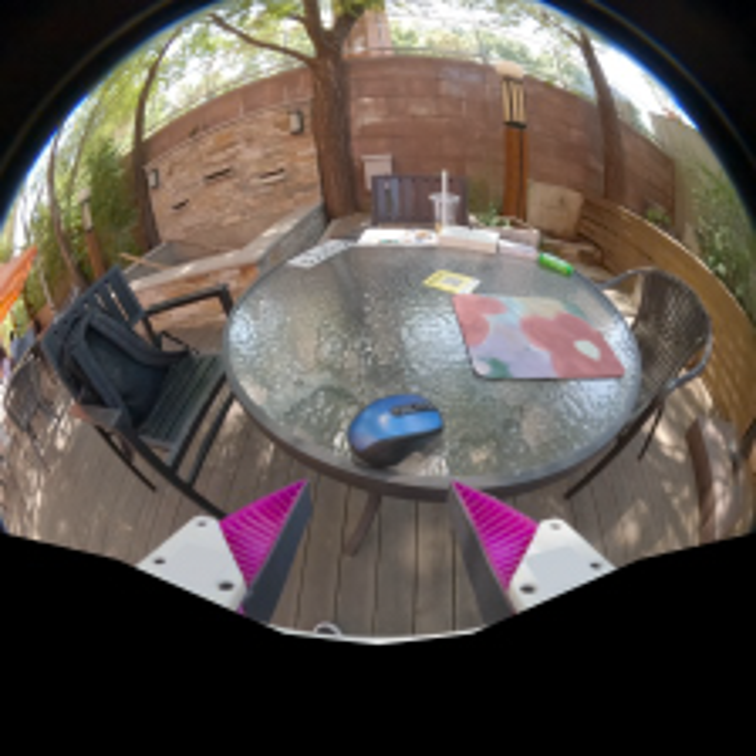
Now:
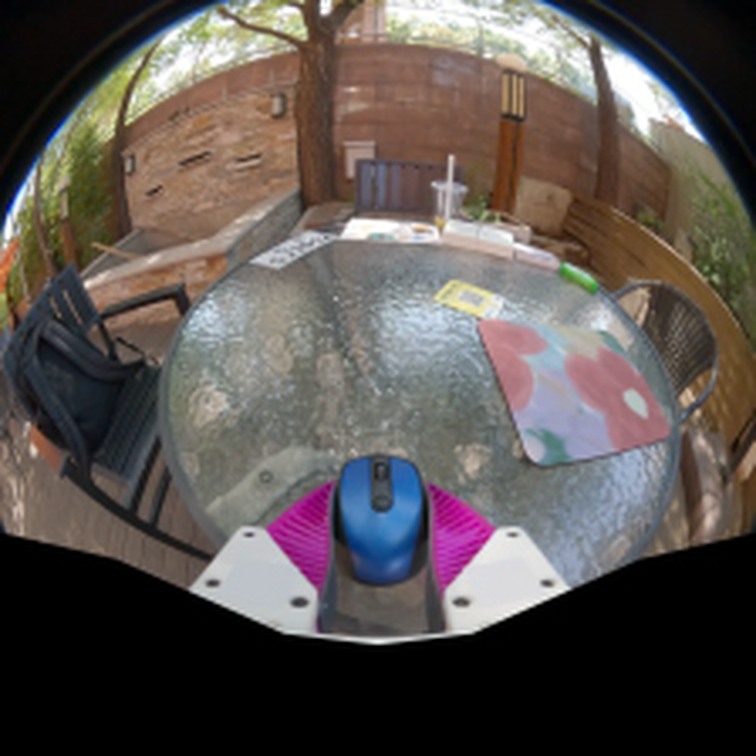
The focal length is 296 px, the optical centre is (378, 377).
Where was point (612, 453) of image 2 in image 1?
[554, 378]
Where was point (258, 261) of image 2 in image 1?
[291, 263]
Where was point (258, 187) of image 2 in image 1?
[282, 201]
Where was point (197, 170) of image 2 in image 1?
[222, 185]
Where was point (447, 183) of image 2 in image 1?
[442, 195]
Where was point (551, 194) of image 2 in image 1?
[563, 197]
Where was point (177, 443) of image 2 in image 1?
[237, 372]
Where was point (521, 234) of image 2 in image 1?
[529, 237]
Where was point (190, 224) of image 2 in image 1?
[218, 237]
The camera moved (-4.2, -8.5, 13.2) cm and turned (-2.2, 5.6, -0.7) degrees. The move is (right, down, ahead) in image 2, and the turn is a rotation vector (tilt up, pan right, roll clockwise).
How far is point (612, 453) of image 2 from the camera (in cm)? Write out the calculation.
Same point in image 1: (554, 378)
Lens distortion: too large to triangulate
Depth ≈ 21.5 cm
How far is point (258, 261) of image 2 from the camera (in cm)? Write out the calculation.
Same point in image 1: (291, 263)
Lens distortion: too large to triangulate
Depth ≈ 49.0 cm
